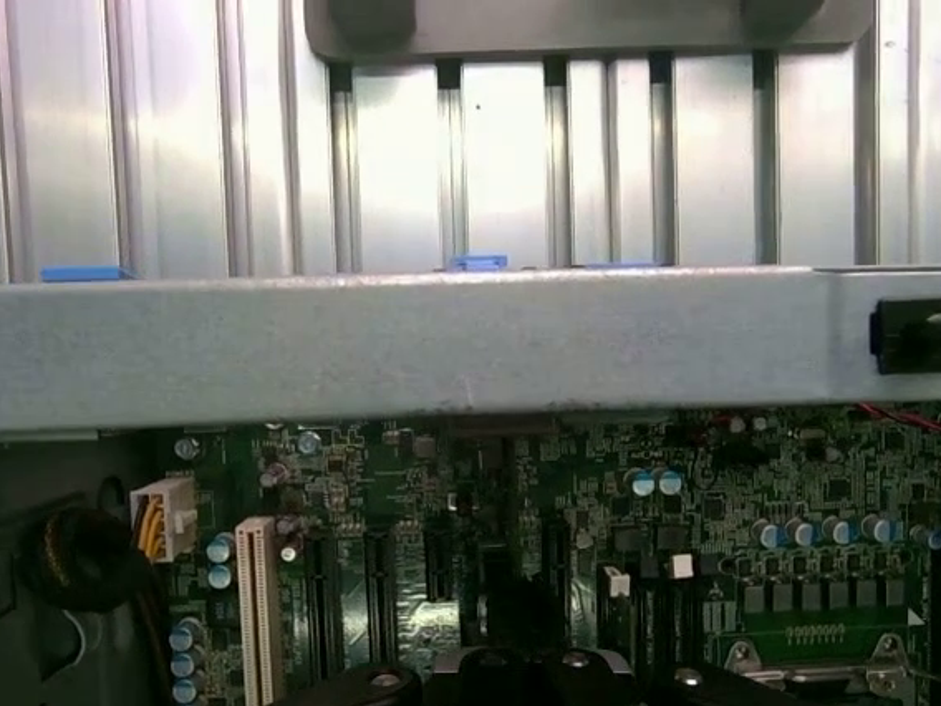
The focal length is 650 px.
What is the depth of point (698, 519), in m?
0.23
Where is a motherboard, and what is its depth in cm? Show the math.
Location: (762, 542)
Edge pixels: (163, 574), (930, 574)
Apparent size = 930 - 163 = 767 px
True size ~ 27.5 cm
Depth = focal length * true size / apparent size = 650 * 27.5 / 767 = 23.3 cm
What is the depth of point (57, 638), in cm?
17.7
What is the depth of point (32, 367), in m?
0.07
